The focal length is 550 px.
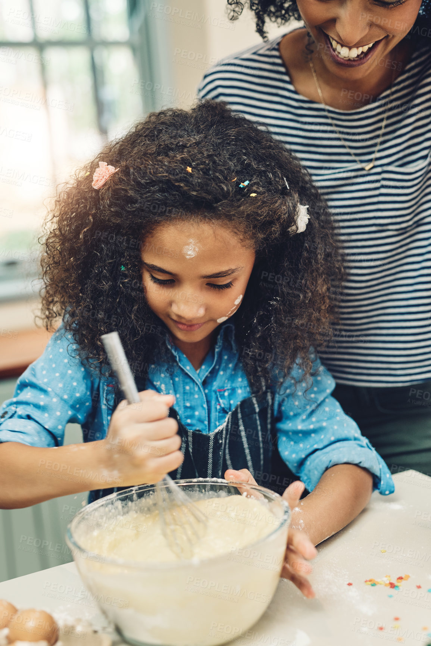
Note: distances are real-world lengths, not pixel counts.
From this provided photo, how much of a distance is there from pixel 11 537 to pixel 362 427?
1.26 meters

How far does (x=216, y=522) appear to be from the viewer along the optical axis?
28.3 inches

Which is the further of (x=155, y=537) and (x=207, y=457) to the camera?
(x=207, y=457)

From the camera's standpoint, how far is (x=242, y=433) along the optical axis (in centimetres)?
108

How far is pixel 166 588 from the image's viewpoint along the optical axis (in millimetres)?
538

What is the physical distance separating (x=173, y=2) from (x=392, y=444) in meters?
2.24

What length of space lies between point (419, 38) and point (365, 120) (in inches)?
7.7

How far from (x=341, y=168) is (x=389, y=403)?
54 centimetres

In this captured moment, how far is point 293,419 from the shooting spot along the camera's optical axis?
107cm

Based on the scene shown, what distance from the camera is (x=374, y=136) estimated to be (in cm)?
117

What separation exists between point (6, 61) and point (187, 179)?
219cm

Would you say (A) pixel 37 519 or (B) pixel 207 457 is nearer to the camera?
(B) pixel 207 457

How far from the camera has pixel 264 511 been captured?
2.30 ft

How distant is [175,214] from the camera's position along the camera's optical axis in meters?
0.85

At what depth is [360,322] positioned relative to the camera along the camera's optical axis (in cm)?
124

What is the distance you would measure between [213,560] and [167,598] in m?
0.06

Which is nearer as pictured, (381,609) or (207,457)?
(381,609)

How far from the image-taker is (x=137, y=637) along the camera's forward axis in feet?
1.92

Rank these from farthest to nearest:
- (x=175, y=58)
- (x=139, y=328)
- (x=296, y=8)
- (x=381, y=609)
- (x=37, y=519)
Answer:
(x=175, y=58), (x=37, y=519), (x=296, y=8), (x=139, y=328), (x=381, y=609)

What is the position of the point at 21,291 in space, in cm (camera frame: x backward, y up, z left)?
(-254, 15, 89)

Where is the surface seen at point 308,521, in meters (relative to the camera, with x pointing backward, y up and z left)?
(-0.83, -0.30, -0.14)

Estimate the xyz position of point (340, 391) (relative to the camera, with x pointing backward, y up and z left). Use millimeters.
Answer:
(-1310, -162, -295)

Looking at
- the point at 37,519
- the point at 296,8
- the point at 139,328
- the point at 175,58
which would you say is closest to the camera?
the point at 139,328
